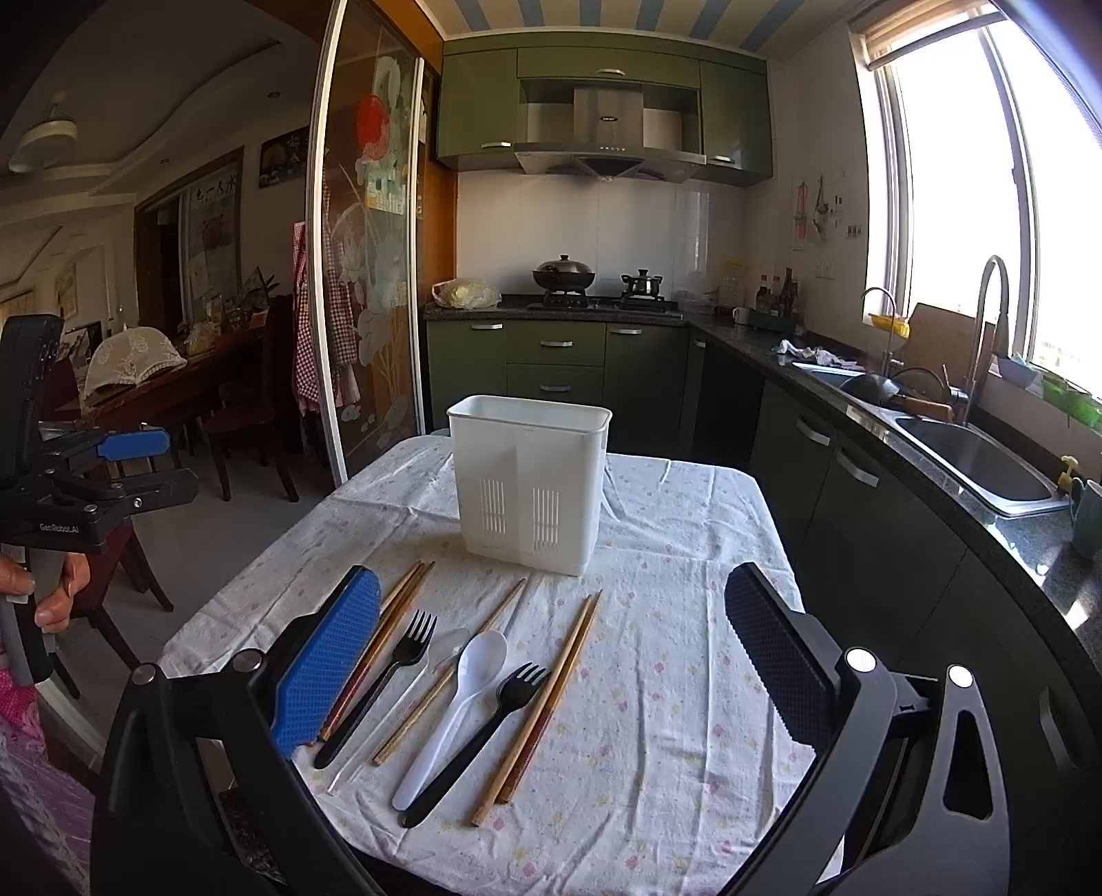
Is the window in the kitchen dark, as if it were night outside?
No, it's bright daylight.
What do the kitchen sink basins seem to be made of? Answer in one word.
Metal
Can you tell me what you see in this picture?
A kitchen with green cabinets, where forks, spoons and chopsticks lie beside a white plastic container on a cloth-covered table in front of my open gripper.
What's the white caddy at (529, 475)'s width?
14.2 cm
Which one is more in the foreground, the white caddy at (529, 475) or the cloth-covered counter at (689, 688)?
the cloth-covered counter
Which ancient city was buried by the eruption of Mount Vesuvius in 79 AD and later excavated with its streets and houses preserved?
Pompeii
